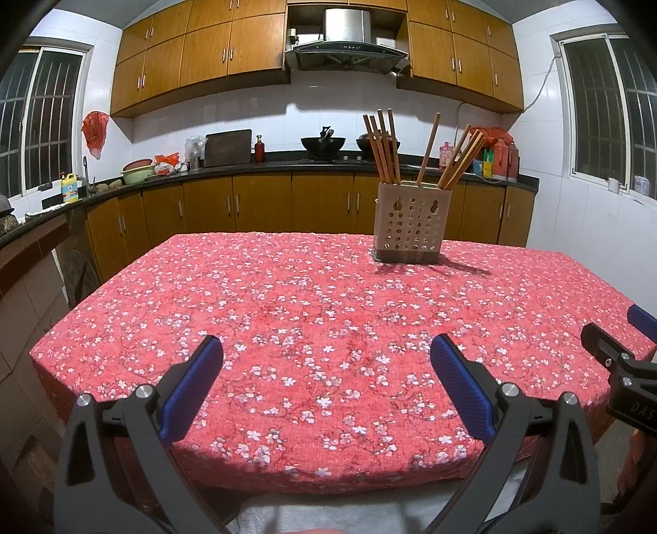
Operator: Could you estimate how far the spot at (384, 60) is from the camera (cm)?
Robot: 134.1cm
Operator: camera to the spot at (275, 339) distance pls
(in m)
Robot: 0.257m
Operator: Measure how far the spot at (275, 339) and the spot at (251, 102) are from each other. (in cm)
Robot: 212.5cm
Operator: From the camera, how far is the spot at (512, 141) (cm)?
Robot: 158.5cm
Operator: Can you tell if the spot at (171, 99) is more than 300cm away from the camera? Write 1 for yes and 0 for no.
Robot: 0
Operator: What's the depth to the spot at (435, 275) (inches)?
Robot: 16.0in
